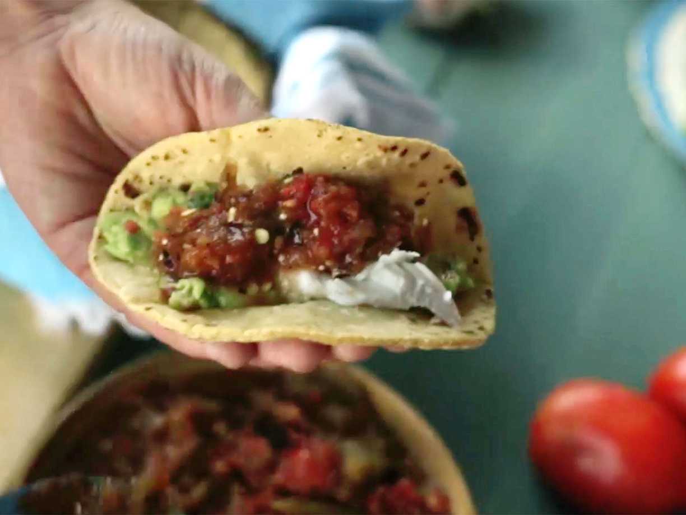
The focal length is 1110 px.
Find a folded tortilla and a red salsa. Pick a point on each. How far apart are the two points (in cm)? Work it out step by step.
Folded tortilla: pixel (311, 155), depth: about 38.6 cm
Red salsa: pixel (284, 230), depth: about 39.4 cm
Difference across the image: about 2.8 cm
Depth difference = 39.4 - 38.6 = 0.8 cm
Distance = sqrt(difference across the image^2 + depth difference^2) = sqrt(2.8^2 + 0.8^2) = 2.9 cm
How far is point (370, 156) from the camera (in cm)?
38.2
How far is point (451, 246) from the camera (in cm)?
41.3
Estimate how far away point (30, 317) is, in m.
0.52
